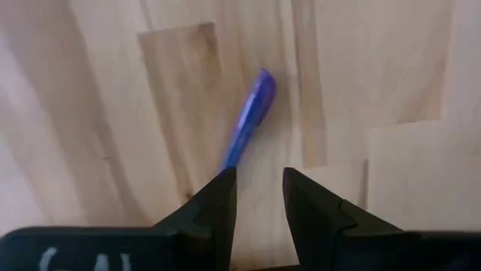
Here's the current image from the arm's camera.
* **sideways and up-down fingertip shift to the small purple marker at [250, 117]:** Left by 0.5 cm and up by 1.5 cm
